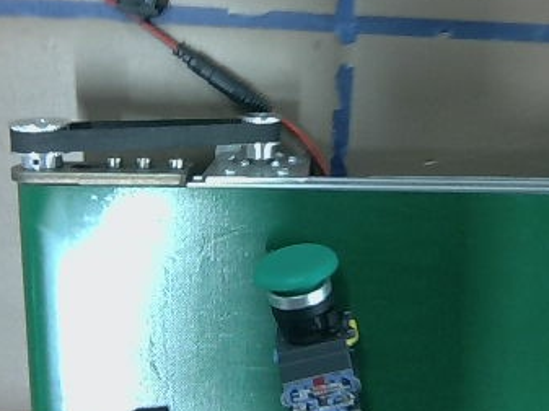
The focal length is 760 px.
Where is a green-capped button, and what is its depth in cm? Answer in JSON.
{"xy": [295, 268], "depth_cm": 35.0}
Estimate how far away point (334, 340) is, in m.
0.351
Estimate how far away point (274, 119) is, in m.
0.376
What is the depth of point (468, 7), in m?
0.406
